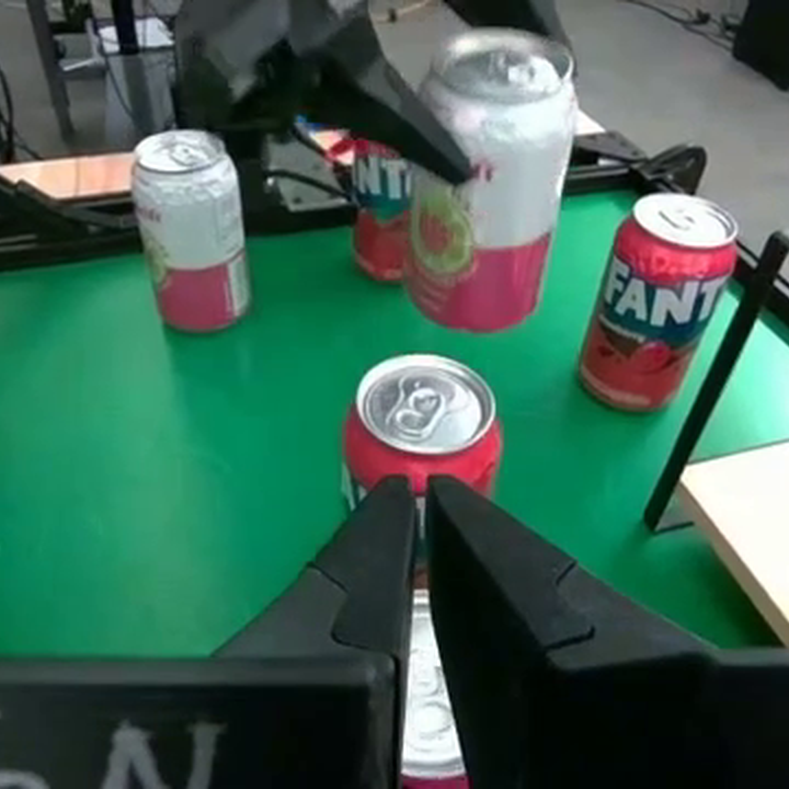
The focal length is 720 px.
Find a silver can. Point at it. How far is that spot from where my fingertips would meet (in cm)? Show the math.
Where the fingertips would meet: pixel (433, 513), depth ≈ 10.9 cm
Silver can: pixel (185, 174), depth ≈ 41.6 cm
Forward = object depth − fingertip depth = 41.6 − 10.9 = 30.7 cm
Right of the fingertips ≈ -11.4 cm
Down from the fingertips ≈ -14.5 cm
Straight-line distance = √(forward² + right² + down²) = √(30.7² + (-11.4)² + (-14.5)²) = 35.8 cm
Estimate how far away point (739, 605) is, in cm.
35.2
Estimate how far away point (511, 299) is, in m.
0.32
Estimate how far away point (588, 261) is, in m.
0.56
